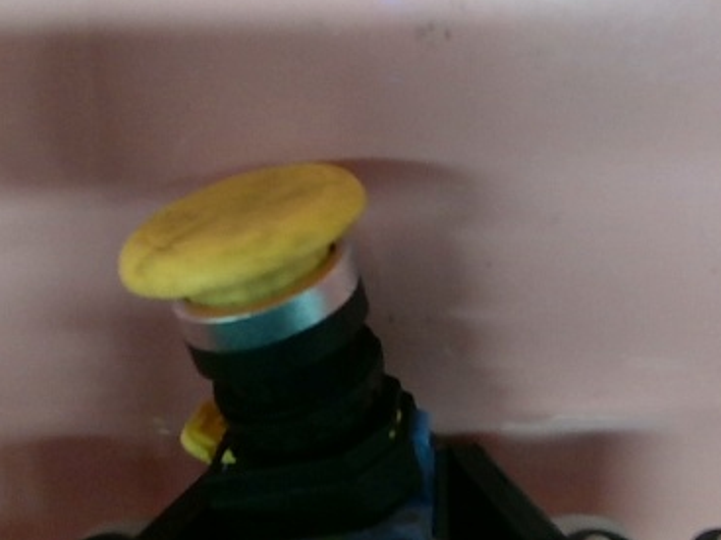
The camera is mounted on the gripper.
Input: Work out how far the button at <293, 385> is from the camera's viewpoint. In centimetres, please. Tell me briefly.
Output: Maybe 11.7 centimetres.
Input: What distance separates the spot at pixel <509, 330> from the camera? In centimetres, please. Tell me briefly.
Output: Maybe 14.4 centimetres.
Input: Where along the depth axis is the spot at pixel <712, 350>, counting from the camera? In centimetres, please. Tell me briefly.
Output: About 14.2 centimetres from the camera.
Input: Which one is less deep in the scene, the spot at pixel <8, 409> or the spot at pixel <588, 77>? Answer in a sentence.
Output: The nearer one is the spot at pixel <588, 77>.
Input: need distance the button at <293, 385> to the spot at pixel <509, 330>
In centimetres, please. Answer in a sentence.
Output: My estimate is 4.7 centimetres.
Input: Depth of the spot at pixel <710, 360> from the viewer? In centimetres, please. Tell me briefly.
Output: Looks like 14.3 centimetres.
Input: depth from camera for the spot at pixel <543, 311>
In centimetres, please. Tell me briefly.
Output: 14.2 centimetres.
